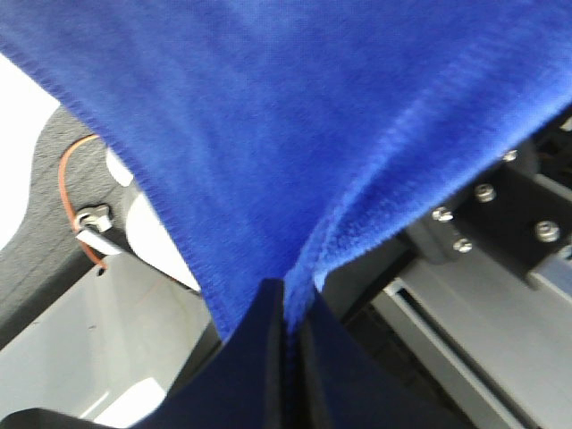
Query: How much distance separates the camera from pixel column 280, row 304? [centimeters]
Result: 10.0 centimeters
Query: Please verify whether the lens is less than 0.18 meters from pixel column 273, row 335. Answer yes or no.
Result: yes
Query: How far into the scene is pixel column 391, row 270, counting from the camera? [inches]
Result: 14.4 inches
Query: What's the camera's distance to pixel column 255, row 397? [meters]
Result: 0.066 meters
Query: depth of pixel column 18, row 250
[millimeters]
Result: 972 millimeters
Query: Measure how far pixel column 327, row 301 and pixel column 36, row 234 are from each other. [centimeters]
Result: 83.8 centimeters
